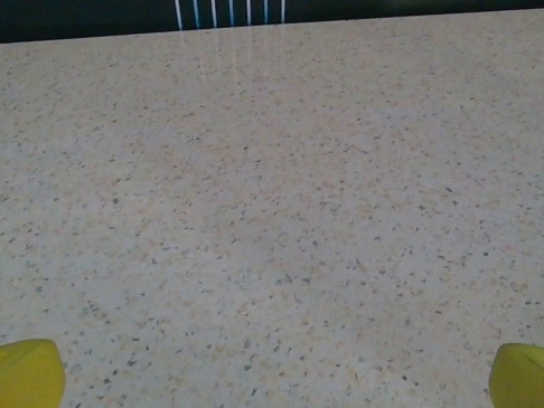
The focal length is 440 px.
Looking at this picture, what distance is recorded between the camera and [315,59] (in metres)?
0.406

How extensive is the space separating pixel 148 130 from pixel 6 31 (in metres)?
0.251

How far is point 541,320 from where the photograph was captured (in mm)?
214

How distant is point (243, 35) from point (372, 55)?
0.431ft

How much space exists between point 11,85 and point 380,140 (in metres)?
0.317

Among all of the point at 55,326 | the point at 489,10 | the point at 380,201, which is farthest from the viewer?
the point at 489,10

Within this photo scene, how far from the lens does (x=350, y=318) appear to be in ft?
0.706

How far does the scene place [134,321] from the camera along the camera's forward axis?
8.41 inches

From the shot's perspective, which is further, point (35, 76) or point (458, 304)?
point (35, 76)

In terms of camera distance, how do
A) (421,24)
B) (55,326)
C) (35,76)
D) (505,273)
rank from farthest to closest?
(421,24) → (35,76) → (505,273) → (55,326)

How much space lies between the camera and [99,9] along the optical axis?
0.445 m

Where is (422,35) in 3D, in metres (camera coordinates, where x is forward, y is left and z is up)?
(0.444, -0.154, 0.172)

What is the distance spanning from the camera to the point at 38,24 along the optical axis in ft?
1.463

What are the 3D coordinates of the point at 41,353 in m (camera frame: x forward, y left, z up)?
(0.086, 0.046, -0.030)

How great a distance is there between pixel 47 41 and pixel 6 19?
49 millimetres

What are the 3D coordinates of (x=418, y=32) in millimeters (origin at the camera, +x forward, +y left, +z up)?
(449, -151, 176)

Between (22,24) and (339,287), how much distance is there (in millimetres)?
430

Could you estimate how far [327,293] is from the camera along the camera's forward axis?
22.5 cm

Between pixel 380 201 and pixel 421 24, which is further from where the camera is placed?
pixel 421 24

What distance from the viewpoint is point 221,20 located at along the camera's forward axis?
1.542 ft

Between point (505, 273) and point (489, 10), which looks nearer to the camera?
point (505, 273)

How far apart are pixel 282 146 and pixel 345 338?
151mm

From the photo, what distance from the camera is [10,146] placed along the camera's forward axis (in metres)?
0.314
